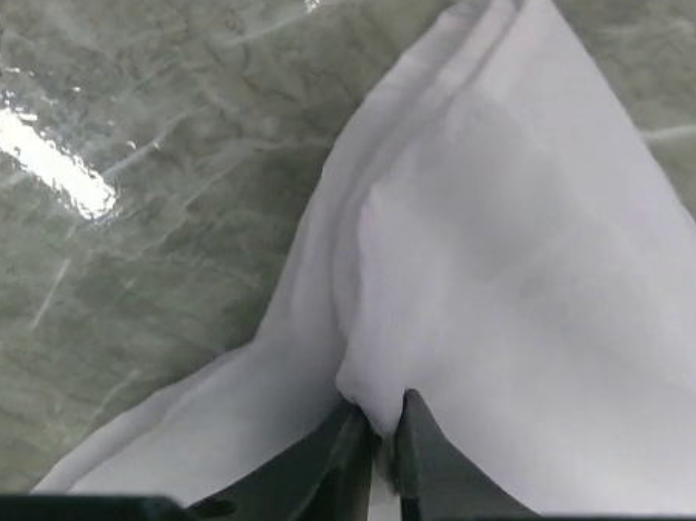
[INFO] lateral correction for the white cloth seen at 500,258: right
